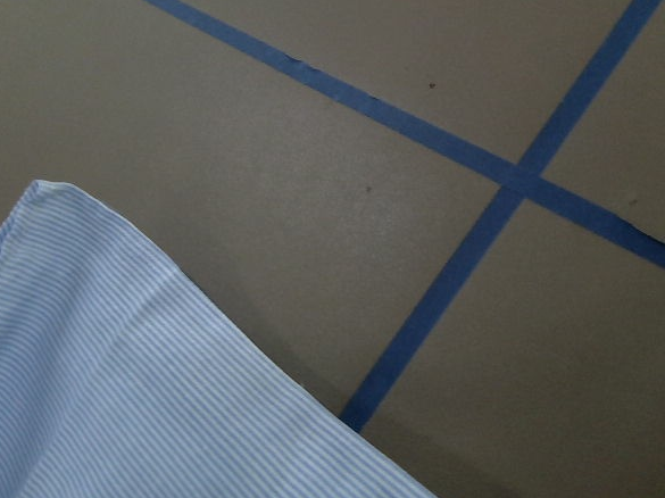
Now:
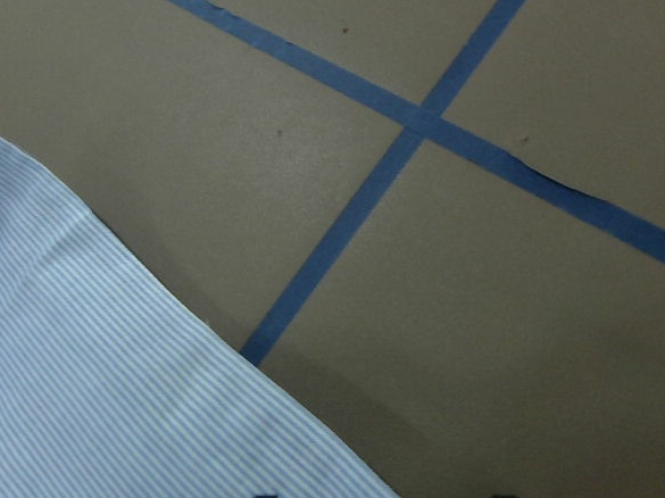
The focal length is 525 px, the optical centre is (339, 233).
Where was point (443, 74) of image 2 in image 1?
[539, 131]
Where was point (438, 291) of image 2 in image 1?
[549, 360]
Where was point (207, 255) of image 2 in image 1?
[299, 314]
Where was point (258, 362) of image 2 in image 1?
[360, 428]
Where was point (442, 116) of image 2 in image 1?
[542, 175]
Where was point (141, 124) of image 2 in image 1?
[223, 178]
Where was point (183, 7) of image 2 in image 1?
[260, 59]
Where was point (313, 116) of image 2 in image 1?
[402, 173]
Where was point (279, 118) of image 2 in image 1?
[366, 175]
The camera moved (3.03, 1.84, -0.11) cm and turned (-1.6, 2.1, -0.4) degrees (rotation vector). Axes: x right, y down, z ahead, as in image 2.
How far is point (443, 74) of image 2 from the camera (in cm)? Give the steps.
Match in image 1: (539, 131)
Lens distortion: small
Without the rotation = (539, 131) rotated by (1.6, -2.1, 0.4) degrees = (519, 118)
Parallax in x = 519 - 443 = 76 px
Pixels from centre = 519 - 339 = 180 px
Depth = (focal length * move right - pixels from centre * move ahead) / parallax = (525 * 3.03 - 180 * (-0.11)) / 76 = (1590.75 - (-19.8)) / 76 = 1610.55 / 76 = 21.2 cm
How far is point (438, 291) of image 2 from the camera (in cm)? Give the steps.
Match in image 1: (549, 360)
Lens distortion: small
Without the rotation = (549, 360) rotated by (1.6, -2.1, 0.4) degrees = (525, 344)
Parallax in x = 525 - 438 = 87 px
Pixels from centre = 525 - 339 = 186 px
Depth = (focal length * move right - pixels from centre * move ahead) / parallax = (525 * 3.03 - 186 * (-0.11)) / 87 = (1590.75 - (-20.46)) / 87 = 1611.21 / 87 = 18.5 cm
